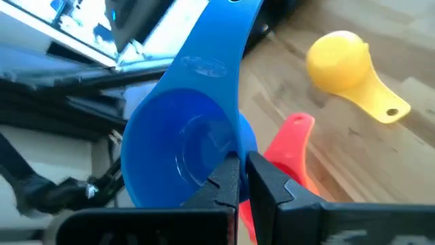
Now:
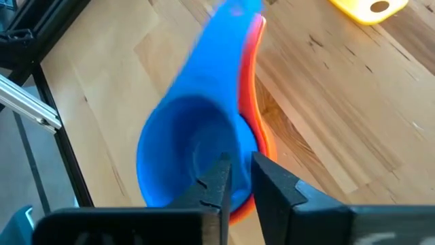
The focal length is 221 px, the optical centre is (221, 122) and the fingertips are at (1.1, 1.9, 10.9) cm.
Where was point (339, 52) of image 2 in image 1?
[371, 139]
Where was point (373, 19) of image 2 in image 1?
[389, 120]
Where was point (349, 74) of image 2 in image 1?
[379, 153]
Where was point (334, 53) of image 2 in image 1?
[367, 140]
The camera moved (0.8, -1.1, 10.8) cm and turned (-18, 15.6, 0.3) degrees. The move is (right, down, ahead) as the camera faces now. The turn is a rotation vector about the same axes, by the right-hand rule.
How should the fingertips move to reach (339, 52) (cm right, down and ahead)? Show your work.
Match in image 1: (371, 139)
Lens distortion: small
Corrected for the turn = (371, 139) rotated by (18, -15.6, -0.3) degrees = (297, 70)
Shift in x = 297 - 339 = -42 px
Pixels from centre = 297 - 221 = 76 px
Depth = (focal length * move right - pixels from centre * move ahead) / shift = (221 * 0.8 - 76 * 10.8) / (-42) = (176.8 - 820.8) / (-42) = -644 / (-42) = 15.3 cm
Right of the camera = (x - centre x) * depth / focal length = (339 - 221) * 15.3 / 221 = 8.2 cm
Down from the camera = (y - centre y) * depth / focal length = (52 - 122) * 15.3 / 221 = -4.8 cm
From the fingertips = (right, down, depth) - fingertips = (8.2, -4.8, 15.3) - (1.1, 1.9, 10.9) = (7.1, -6.7, 4.4) cm
Between the fingers? no
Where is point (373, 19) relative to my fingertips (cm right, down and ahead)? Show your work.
Match in image 1: (389, 120)
Lens distortion: small
Corrected for the turn = (389, 120) rotated by (18, -15.6, -0.3) degrees = (314, 53)
Shift in x = 314 - 373 = -59 px
Pixels from centre = 314 - 221 = 93 px
Depth = (focal length * move right - pixels from centre * move ahead) / shift = (221 * 0.8 - 93 * 10.8) / (-59) = (176.8 - 1004.4) / (-59) = -827.6 / (-59) = 14.0 cm
Right of the camera ≈ 9.8 cm
Down from the camera ≈ -6.6 cm
From the fingertips = (right, down, depth) - fingertips = (9.8, -6.6, 14.0) - (1.1, 1.9, 10.9) = (8.7, -8.5, 3.1) cm
Between the fingers? no
